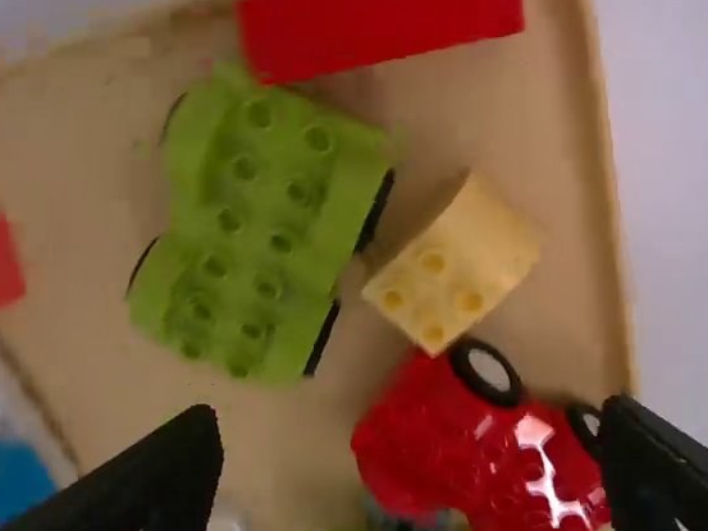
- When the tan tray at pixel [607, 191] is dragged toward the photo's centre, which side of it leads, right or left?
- left
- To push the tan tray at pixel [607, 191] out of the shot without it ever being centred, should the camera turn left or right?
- left
